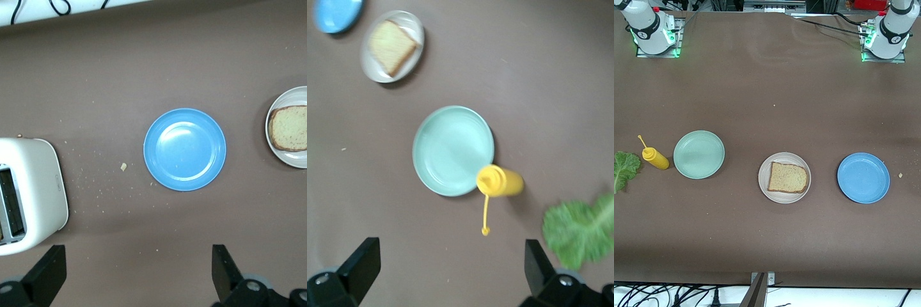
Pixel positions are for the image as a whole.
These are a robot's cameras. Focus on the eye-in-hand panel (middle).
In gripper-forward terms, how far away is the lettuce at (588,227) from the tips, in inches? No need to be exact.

That'd be 10 inches.

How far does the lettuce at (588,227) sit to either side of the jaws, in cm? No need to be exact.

21 centimeters right, more or less.

